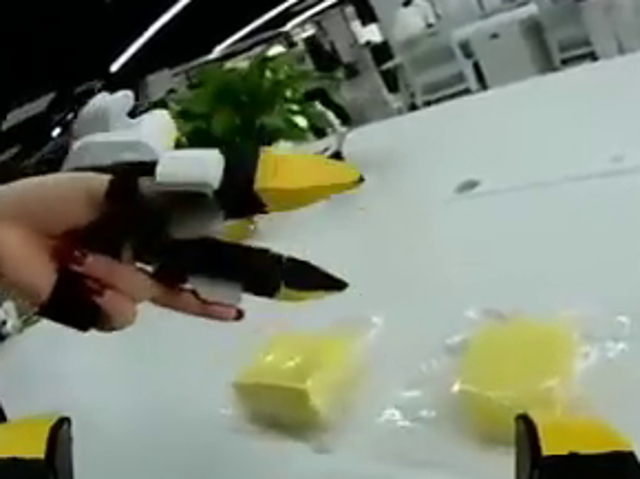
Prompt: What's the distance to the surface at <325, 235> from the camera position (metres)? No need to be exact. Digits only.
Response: 0.70

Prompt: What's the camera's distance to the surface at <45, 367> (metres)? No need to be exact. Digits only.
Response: 0.72

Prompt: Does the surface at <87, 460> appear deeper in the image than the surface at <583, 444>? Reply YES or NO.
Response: YES.

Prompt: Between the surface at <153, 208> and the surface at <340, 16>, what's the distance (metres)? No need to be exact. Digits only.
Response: 5.74

